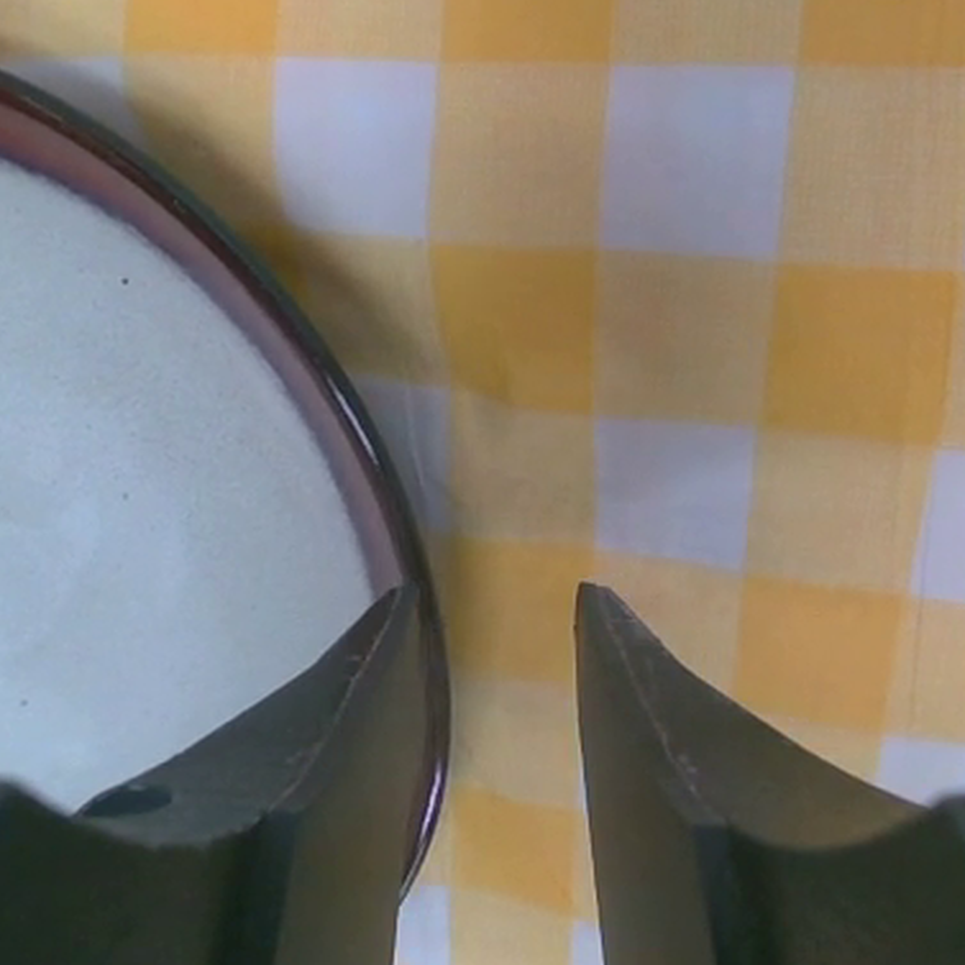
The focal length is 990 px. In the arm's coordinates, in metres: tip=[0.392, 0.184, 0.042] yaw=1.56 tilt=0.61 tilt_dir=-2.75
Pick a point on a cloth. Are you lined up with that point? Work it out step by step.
Cloth: pixel (805, 247)
Going straight down, the gripper lands at: (537, 553)
Offset right in the picture ≈ 0.039 m
Offset up in the picture ≈ 0.052 m
Picture right, in the arm's axes = (cos(yaw), sin(yaw)) = (cos(1.56), sin(1.56)) = (0.011, 1.000)
Picture up, in the arm's axes = (-sin(yaw), cos(yaw)) = (-1.000, 0.011)
Move = offset right × picture right + offset up × picture up = 0.039 × (0.011, 1.000) + 0.052 × (-1.000, 0.011) = (-0.052, 0.040) m
New position = tip + move = (0.392, 0.184) + (-0.052, 0.040) = (0.340, 0.224) m
Distance to move = √((-0.052)² + 0.040²) = 0.066 m
Lined up (within 0.02 m)? 0.066 ≥ 0.02, so no
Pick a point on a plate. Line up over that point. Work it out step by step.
Plate: pixel (37, 456)
Going straight down, the gripper lands at: (537, 553)
Offset right in the picture ≈ -0.097 m
Offset up in the picture ≈ 0.012 m
Picture right, in the arm's axes = (cos(yaw), sin(yaw)) = (cos(1.56), sin(1.56)) = (0.011, 1.000)
Picture up, in the arm's axes = (-sin(yaw), cos(yaw)) = (-1.000, 0.011)
Move = offset right × picture right + offset up × picture up = -0.097 × (0.011, 1.000) + 0.012 × (-1.000, 0.011) = (-0.013, -0.097) m
New position = tip + move = (0.392, 0.184) + (-0.013, -0.097) = (0.379, 0.087) m
Distance to move = √((-0.013)² + (-0.097)²) = 0.098 m
Already lined up (within 0.02 m)? 0.098 ≥ 0.02, so no
